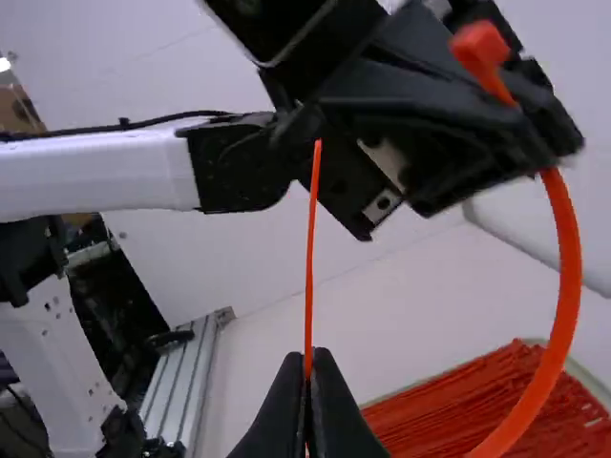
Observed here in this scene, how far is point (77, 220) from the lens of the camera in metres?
1.799

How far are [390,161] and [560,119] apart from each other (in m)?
0.068

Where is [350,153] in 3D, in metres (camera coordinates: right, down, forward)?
(0.018, -0.033, 0.153)

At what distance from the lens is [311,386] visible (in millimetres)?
75

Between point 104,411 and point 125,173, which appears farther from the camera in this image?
point 104,411

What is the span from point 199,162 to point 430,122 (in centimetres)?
17.3

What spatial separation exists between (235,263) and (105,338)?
1.504m

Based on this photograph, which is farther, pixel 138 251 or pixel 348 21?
pixel 138 251

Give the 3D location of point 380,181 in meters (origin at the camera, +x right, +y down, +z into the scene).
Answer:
(0.032, -0.022, 0.163)

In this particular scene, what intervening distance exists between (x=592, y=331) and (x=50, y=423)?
67.2 centimetres

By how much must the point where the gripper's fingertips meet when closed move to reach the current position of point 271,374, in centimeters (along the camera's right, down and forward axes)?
(-6.5, 22.2, 58.6)

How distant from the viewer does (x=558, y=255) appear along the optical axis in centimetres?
65.6

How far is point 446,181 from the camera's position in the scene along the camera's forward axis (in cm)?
12.5

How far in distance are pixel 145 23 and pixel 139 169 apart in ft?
1.996

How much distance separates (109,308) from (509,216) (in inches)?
74.68

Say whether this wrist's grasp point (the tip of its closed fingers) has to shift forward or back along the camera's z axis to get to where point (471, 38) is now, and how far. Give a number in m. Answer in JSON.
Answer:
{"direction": "back", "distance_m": 0.021}

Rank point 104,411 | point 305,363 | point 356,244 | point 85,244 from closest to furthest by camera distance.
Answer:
point 305,363
point 104,411
point 356,244
point 85,244

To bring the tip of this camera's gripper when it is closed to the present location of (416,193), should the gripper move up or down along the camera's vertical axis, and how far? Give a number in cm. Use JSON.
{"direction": "up", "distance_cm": 5.0}

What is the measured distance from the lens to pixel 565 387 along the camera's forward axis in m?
0.447

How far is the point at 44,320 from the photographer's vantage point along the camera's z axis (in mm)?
336

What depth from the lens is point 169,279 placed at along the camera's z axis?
866mm

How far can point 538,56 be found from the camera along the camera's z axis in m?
0.544

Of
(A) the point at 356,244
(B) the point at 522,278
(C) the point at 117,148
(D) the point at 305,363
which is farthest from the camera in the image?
(A) the point at 356,244

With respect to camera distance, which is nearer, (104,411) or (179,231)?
(104,411)

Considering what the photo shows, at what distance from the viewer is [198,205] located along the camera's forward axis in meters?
0.252

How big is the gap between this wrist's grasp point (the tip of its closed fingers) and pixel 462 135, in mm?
71

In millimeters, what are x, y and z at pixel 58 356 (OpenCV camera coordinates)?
(-234, 116, 349)
